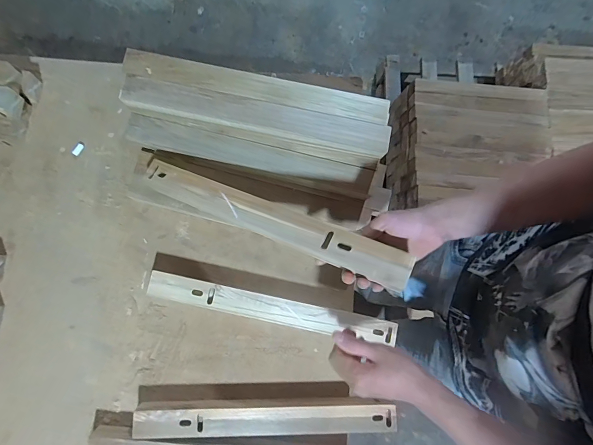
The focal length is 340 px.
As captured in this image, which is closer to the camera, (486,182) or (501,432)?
(501,432)

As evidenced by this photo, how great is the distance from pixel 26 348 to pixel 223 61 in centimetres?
128.7

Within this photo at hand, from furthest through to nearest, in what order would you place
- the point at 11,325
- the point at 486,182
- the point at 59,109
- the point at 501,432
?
the point at 486,182 > the point at 59,109 > the point at 11,325 > the point at 501,432

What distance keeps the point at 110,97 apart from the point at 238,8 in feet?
3.640

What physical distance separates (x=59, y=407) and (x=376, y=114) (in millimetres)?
768

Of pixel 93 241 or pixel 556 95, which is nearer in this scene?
pixel 93 241

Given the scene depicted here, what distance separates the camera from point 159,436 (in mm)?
549

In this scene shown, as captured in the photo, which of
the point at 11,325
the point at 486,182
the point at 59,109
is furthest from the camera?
the point at 486,182

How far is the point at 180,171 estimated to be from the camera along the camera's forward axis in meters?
0.561

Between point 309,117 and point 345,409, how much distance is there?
504 millimetres

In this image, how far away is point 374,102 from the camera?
58.3cm

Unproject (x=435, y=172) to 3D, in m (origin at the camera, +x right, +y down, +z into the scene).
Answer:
(0.429, -0.155, 1.106)

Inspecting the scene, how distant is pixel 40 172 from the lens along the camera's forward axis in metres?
0.633

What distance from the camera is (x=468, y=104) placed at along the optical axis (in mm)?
1132

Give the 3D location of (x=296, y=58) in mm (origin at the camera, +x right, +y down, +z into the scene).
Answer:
(-6, -710, 1482)

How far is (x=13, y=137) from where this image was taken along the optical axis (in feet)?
2.022

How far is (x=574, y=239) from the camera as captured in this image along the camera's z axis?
41.6 cm

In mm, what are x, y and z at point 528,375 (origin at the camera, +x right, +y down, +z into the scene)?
(254, 169, 396)

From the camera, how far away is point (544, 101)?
1.163 metres

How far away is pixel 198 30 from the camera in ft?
4.883

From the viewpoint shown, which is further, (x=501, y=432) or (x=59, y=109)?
(x=59, y=109)

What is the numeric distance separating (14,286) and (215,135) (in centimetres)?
47.3

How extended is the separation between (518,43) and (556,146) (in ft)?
2.095
